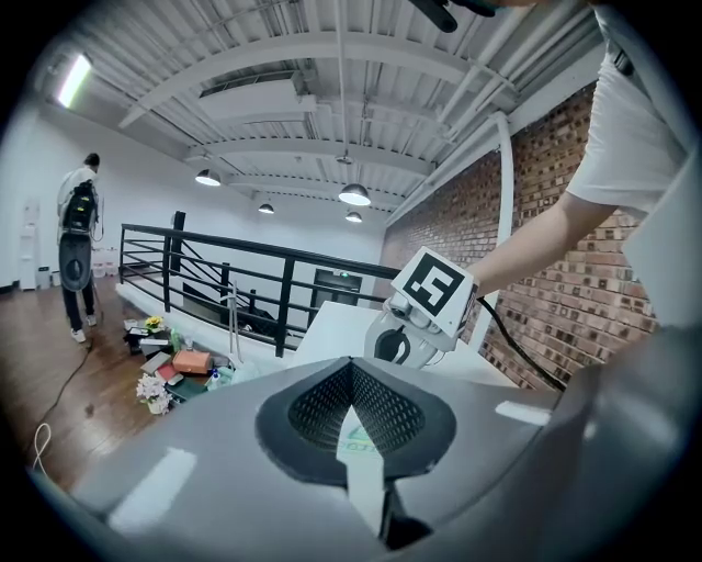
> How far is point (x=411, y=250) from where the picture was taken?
It's roughly 322 centimeters from the lens.
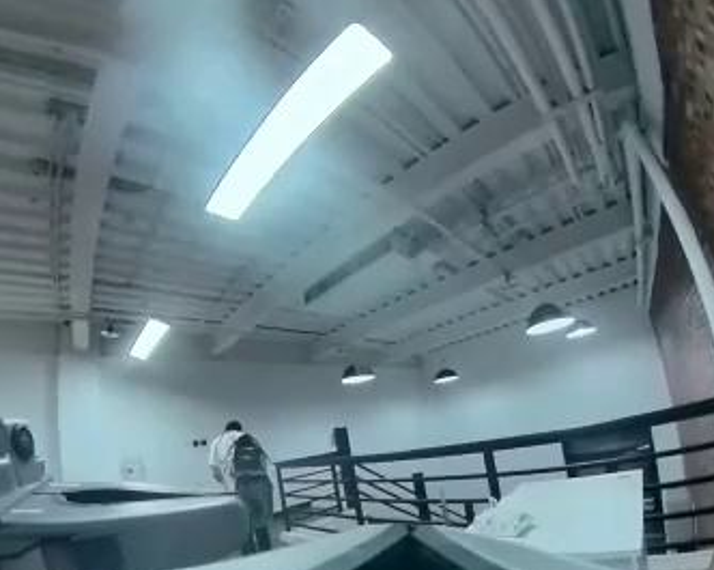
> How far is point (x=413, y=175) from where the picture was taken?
It's roughly 245 centimeters from the lens.
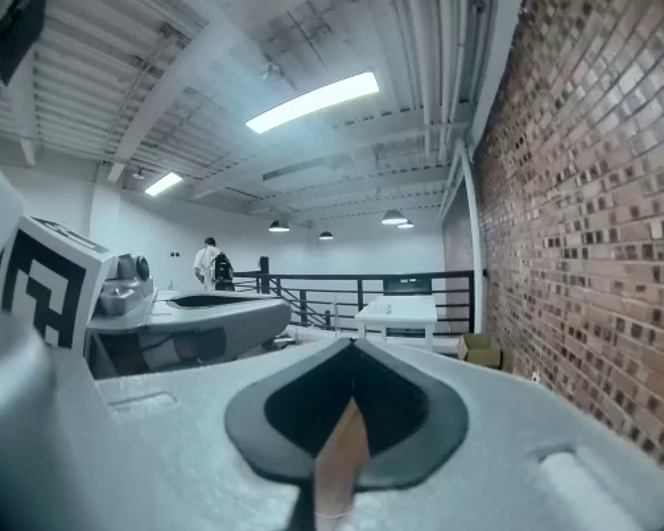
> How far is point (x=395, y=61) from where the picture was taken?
It's roughly 127 centimeters from the lens.
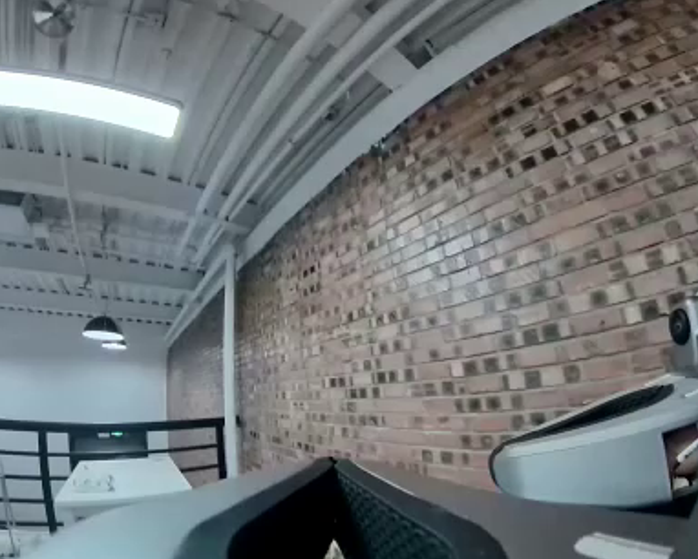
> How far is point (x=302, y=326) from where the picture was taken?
It's roughly 165 centimeters from the lens.
